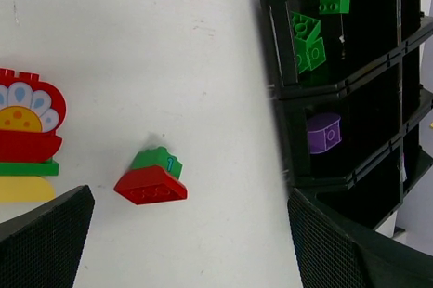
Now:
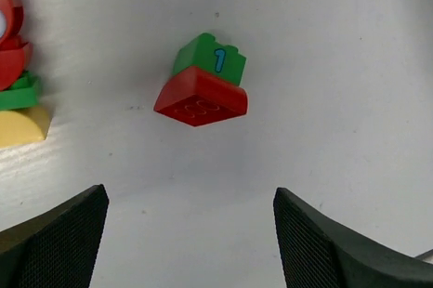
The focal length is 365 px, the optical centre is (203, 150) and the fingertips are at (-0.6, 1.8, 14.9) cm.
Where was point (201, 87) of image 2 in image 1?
[164, 179]
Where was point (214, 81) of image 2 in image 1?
[170, 177]
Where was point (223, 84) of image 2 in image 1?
[174, 179]
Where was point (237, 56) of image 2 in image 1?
[178, 163]
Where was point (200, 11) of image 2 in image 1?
[154, 132]
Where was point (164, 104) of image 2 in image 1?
[127, 187]
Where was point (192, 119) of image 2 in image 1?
[140, 199]
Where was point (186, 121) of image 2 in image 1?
[133, 200]
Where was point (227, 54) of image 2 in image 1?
[173, 161]
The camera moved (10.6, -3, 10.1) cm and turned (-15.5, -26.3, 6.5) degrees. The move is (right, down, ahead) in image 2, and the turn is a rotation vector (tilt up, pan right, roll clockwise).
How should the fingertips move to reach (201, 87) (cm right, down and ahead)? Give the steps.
In image 1: (164, 179)
Lens distortion: small
Corrected for the turn = (164, 179) rotated by (15.5, 26.3, -6.5) degrees = (337, 71)
Shift in x = 337 - 201 = 136 px
Pixels from centre = 337 - 203 = 134 px
Depth = (focal length · move right - pixels from centre · move ahead) / shift = (365 · 10.6 - 134 · 10.1) / 136 = (3869 - 1353.4) / 136 = 2515.6 / 136 = 18.5 cm
Right of the camera = (x - centre x) · depth / focal length = (201 - 203) · 18.5 / 365 = -0.1 cm
Down from the camera = (y - centre y) · depth / focal length = (87 - 150) · 18.5 / 365 = -3.2 cm
From the fingertips = (right, down, depth) - fingertips = (-0.1, -3.2, 18.5) - (-0.6, 1.8, 14.9) = (0.5, -5.0, 3.6) cm
Would closing now pinch that exact spot? no
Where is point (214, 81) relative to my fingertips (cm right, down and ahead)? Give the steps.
In image 1: (170, 177)
Lens distortion: small
Corrected for the turn = (170, 177) rotated by (15.5, 26.3, -6.5) degrees = (343, 68)
Shift in x = 343 - 214 = 129 px
Pixels from centre = 343 - 203 = 140 px
Depth = (focal length · move right - pixels from centre · move ahead) / shift = (365 · 10.6 - 140 · 10.1) / 129 = (3869 - 1414) / 129 = 2455 / 129 = 19.0 cm
Right of the camera = (x - centre x) · depth / focal length = (214 - 203) · 19.0 / 365 = 0.6 cm
Down from the camera = (y - centre y) · depth / focal length = (81 - 150) · 19.0 / 365 = -3.6 cm
From the fingertips = (right, down, depth) - fingertips = (0.6, -3.6, 19.0) - (-0.6, 1.8, 14.9) = (1.2, -5.4, 4.1) cm
Would closing now pinch that exact spot? no
